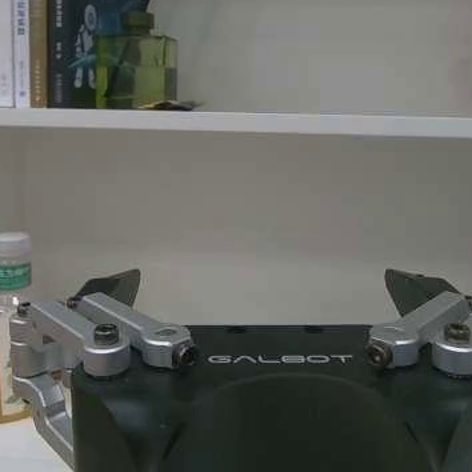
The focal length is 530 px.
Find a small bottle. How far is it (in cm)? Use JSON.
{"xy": [11, 246], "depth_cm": 56.9}
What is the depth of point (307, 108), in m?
0.72
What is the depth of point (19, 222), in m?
0.78
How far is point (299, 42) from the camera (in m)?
0.72
